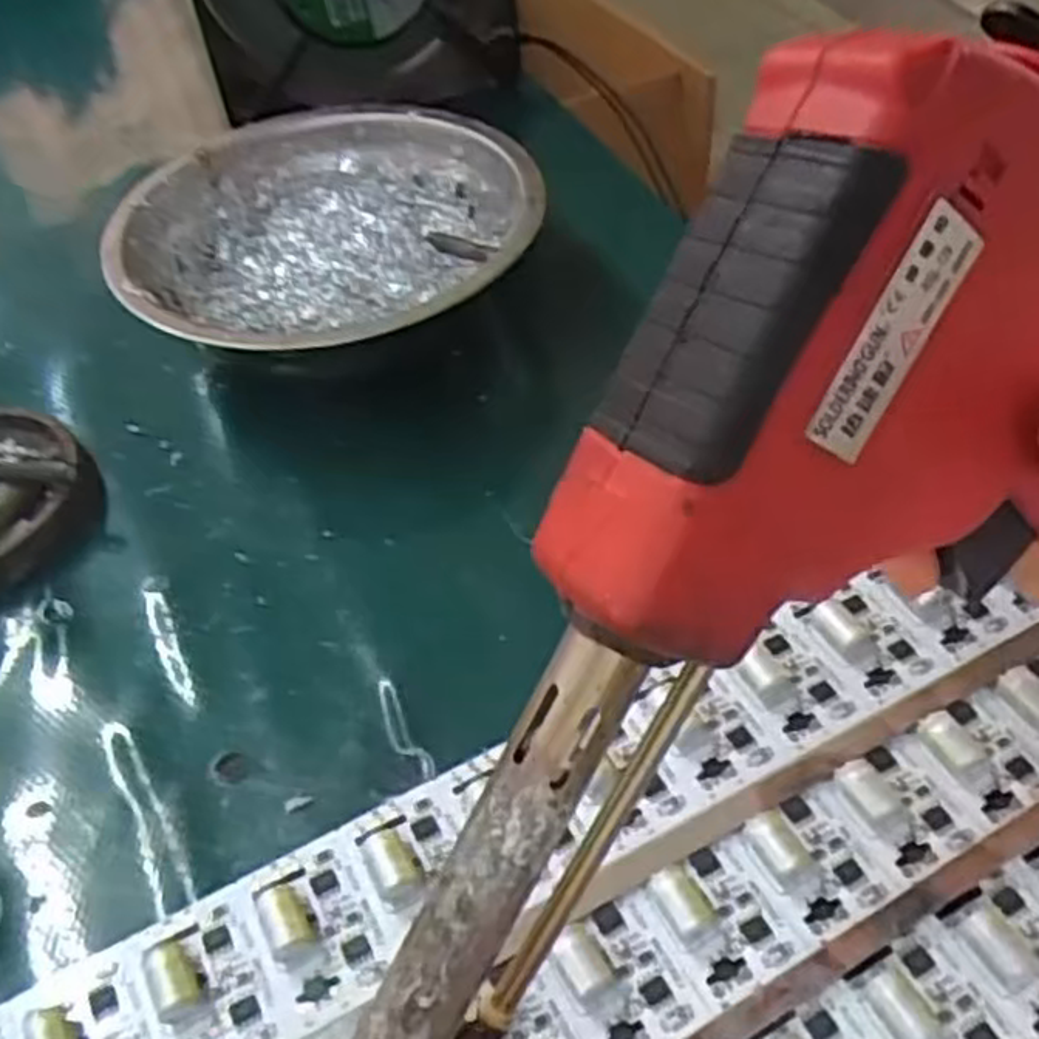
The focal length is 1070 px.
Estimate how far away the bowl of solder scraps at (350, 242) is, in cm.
33.6
